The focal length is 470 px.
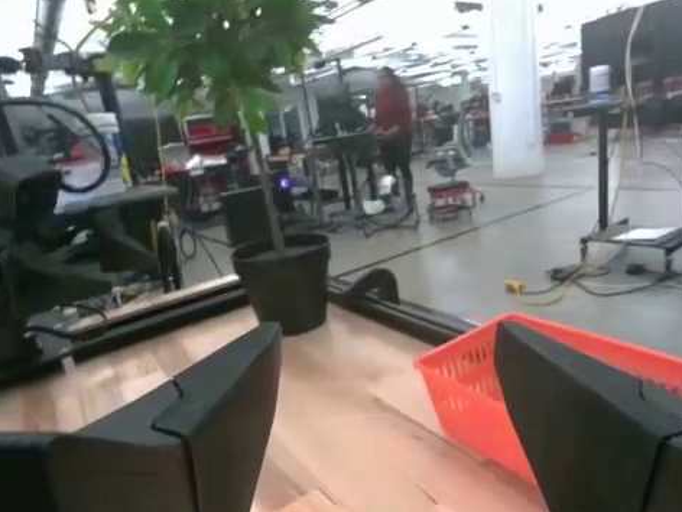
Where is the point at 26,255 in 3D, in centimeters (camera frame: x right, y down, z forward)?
(-24.9, -0.1, 37.0)

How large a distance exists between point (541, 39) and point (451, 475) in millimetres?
4970

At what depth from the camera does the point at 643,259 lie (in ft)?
9.380

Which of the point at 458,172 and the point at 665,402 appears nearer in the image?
the point at 665,402

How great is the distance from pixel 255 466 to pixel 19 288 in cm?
36.9

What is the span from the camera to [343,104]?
189.22 inches

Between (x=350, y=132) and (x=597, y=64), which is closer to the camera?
(x=597, y=64)

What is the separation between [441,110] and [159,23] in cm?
479.8

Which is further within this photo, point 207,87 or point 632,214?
point 632,214

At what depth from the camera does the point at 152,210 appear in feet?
3.671

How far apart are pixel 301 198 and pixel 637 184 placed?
3.255 meters

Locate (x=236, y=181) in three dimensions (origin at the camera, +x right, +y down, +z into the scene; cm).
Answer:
(-123.5, -87.8, 555.3)

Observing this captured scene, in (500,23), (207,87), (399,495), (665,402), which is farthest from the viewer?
(500,23)

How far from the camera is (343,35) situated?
464.4 cm

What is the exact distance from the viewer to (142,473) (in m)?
0.049

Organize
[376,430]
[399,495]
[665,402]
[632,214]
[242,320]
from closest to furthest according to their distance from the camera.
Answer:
[665,402] → [399,495] → [376,430] → [242,320] → [632,214]

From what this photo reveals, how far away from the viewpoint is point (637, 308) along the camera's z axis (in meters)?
2.293

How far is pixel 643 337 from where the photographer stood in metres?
2.018

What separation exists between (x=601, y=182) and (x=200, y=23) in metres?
3.305

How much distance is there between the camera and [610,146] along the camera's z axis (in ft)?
10.254

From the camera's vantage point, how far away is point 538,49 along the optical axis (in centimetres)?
441.5

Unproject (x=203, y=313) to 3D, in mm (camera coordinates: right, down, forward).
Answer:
(-186, 77, 634)
